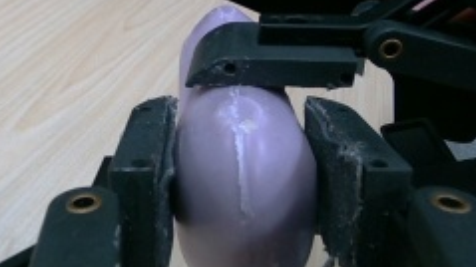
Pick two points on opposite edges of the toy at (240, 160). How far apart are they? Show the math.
True size ~ 2.8 cm
Endpoints: (176, 160), (313, 160)
Size in pixels = 313 - 176 = 137 px
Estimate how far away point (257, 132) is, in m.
0.081
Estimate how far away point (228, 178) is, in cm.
7.8
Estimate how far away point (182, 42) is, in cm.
40.3
